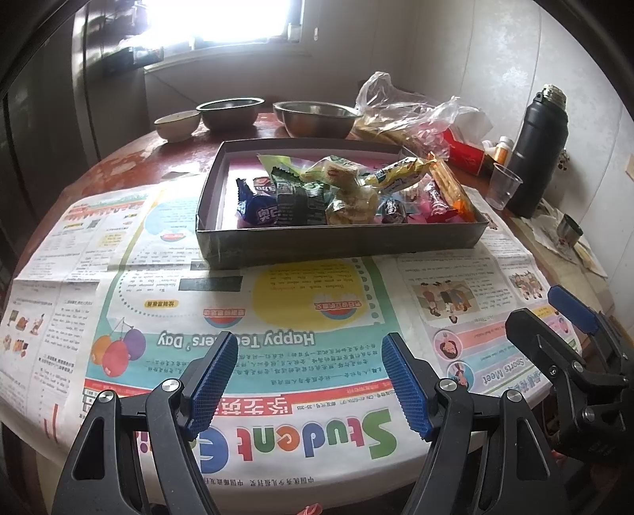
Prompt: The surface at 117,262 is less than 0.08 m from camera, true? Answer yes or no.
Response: no

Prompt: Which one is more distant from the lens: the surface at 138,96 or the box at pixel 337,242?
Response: surface at 138,96

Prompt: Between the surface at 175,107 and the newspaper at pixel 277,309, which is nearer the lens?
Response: newspaper at pixel 277,309

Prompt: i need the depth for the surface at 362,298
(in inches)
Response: 7.4

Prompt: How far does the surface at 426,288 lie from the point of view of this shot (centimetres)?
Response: 20.2

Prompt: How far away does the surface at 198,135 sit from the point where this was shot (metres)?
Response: 0.460

